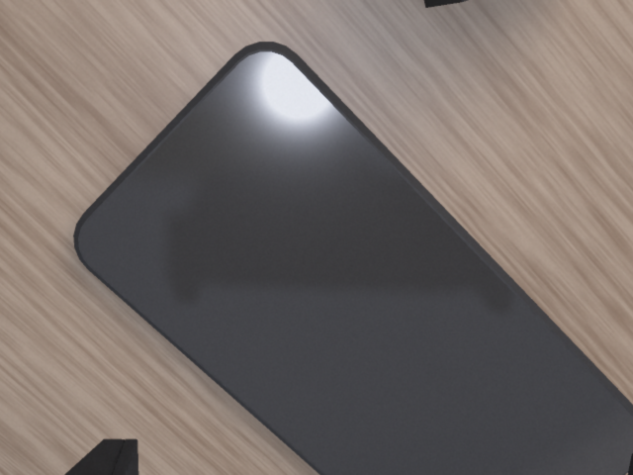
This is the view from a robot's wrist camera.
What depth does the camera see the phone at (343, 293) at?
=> Roughly 163 millimeters from the viewpoint.
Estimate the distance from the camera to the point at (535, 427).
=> I'd say 175 millimeters.
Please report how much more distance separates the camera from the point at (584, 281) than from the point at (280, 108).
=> It's 23 millimeters deeper.
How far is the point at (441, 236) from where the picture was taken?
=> About 160 millimeters from the camera.
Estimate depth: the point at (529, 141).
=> Roughly 163 millimeters.
